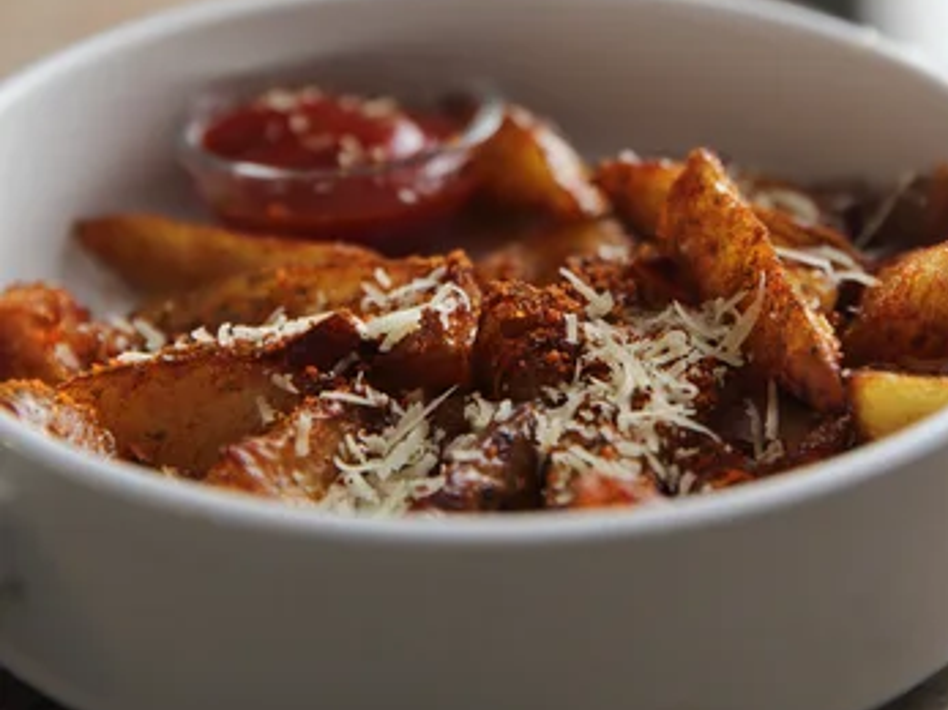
Of point (x=217, y=607) and the ketchup, the shallower in depth is point (x=217, y=607).
From the camera, point (x=304, y=219) is more distant than point (x=91, y=626) by 151 millimetres.
The direct distance between point (x=304, y=219) and the ketchup @ (x=337, y=167) works out to 15 millimetres.
The picture puts point (x=851, y=66) at a depth of 653 millimetres.
